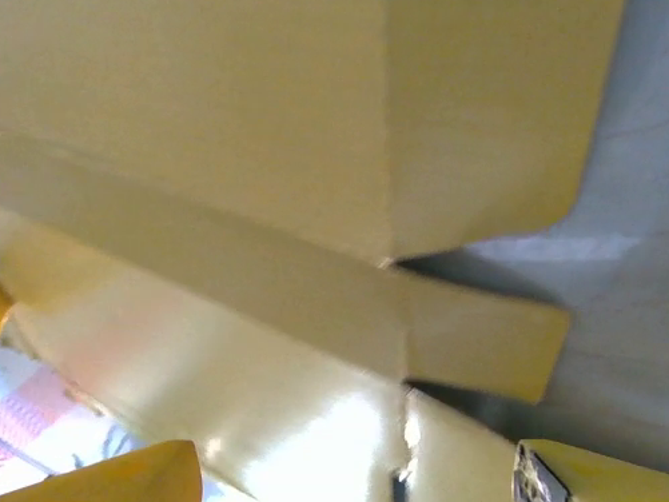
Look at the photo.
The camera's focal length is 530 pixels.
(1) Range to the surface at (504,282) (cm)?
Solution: 9.1
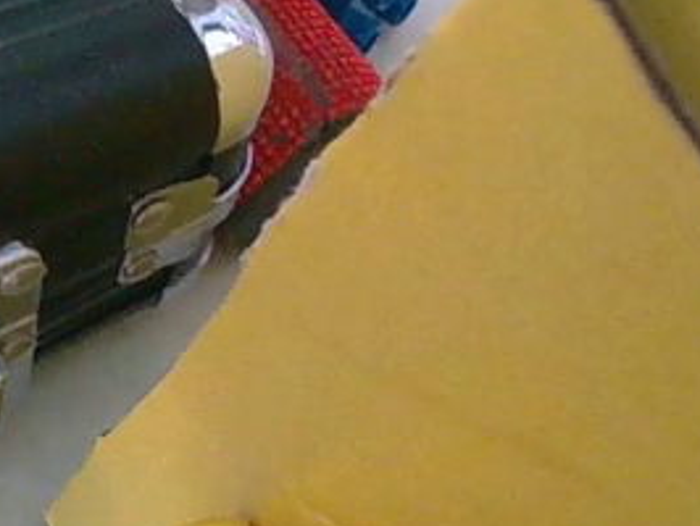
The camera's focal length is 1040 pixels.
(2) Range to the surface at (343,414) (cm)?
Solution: 7.3
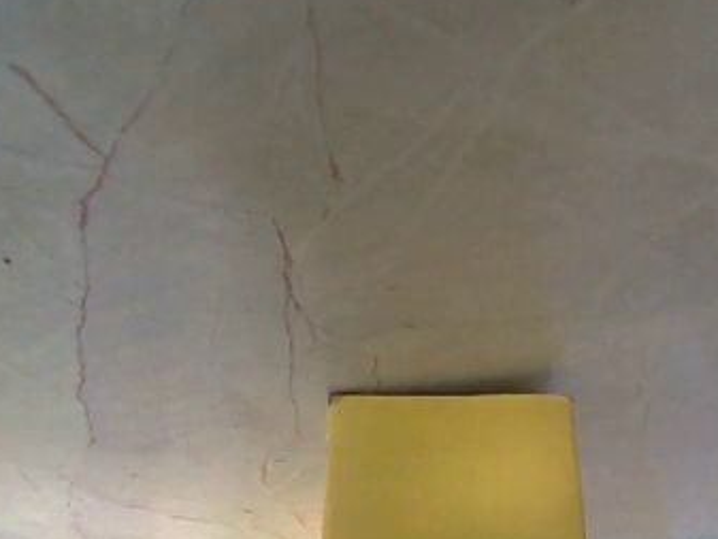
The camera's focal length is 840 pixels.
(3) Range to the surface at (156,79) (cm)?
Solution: 5.9
